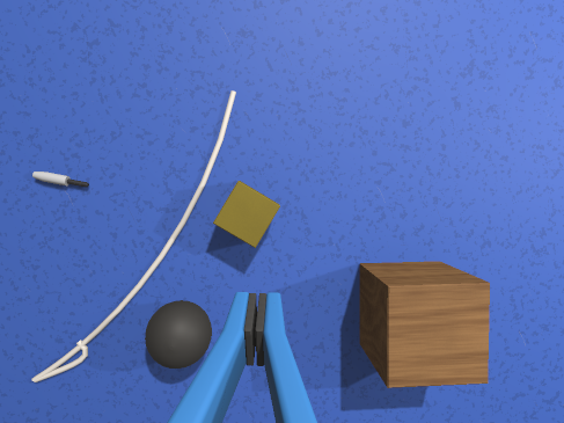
Q: The plug at (x=58, y=179) is how far from the block at (x=247, y=213)?
A: 5.2 in
Q: How distant is the ball at (x=178, y=334) from the surface at (x=386, y=283)?
A: 5.1 in
Q: How much distance separates the camera from the surface at (x=320, y=27)?
A: 10.0 in
Q: Which object lies further away from the lens, the ball at (x=178, y=334) or the surface at (x=415, y=189)?
A: the surface at (x=415, y=189)
Q: The plug at (x=58, y=179) — depth?
A: 9.6 in
Q: Give the 3D distance separating the surface at (x=473, y=191) and the surface at (x=320, y=27).
A: 6.4 in
